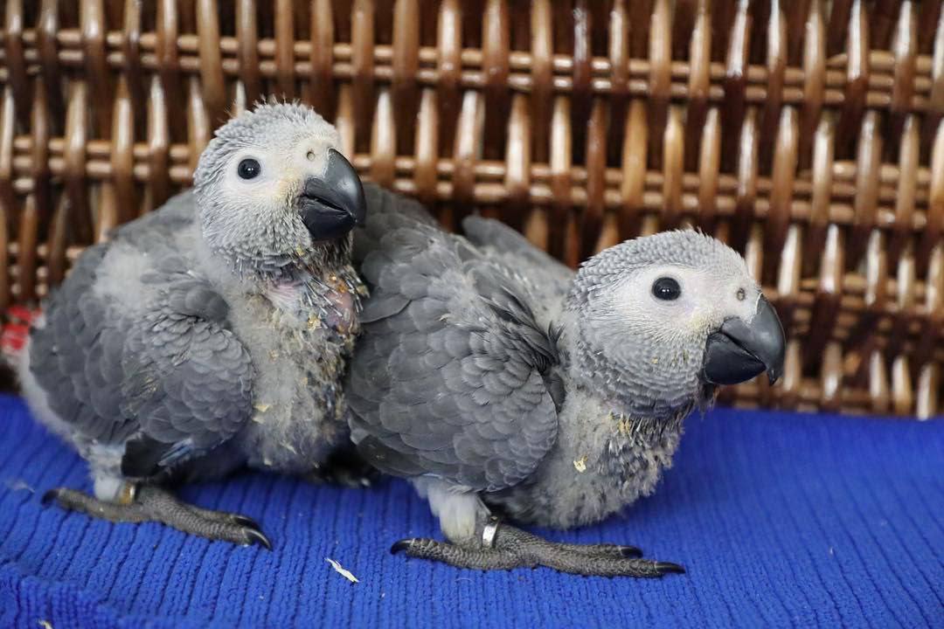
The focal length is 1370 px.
Depth to the grey parrot chick at 209,327, please. (Unit: cm) A rough figure will do.
Answer: The grey parrot chick at 209,327 sits about 40 cm away.
Would a 6 cm slot accommodate the grey parrot chick at 209,327 widthwise?
Answer: no
